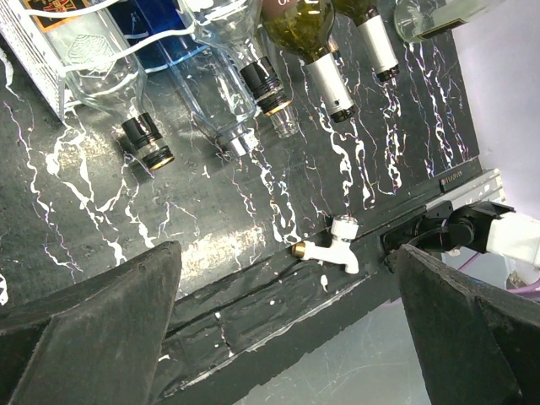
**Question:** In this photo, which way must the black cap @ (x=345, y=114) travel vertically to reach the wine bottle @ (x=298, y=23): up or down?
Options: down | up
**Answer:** up

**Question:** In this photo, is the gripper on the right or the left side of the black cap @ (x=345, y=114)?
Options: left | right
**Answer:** left

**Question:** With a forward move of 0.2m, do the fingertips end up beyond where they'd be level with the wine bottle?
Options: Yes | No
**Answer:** No

